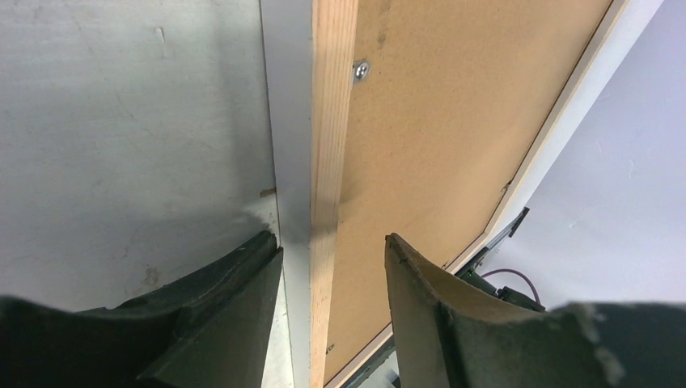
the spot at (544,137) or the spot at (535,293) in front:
The spot at (544,137).
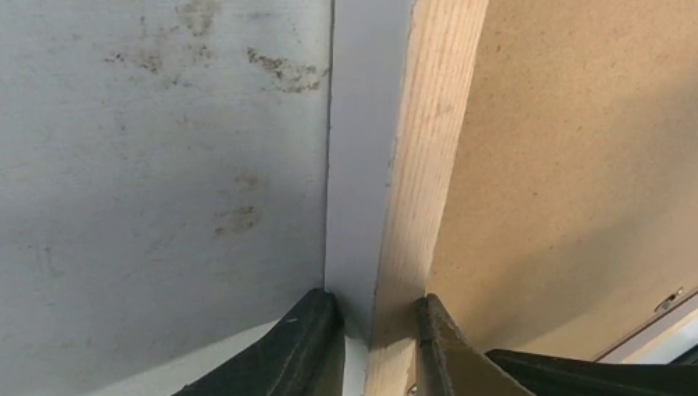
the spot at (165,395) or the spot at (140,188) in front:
The spot at (140,188).
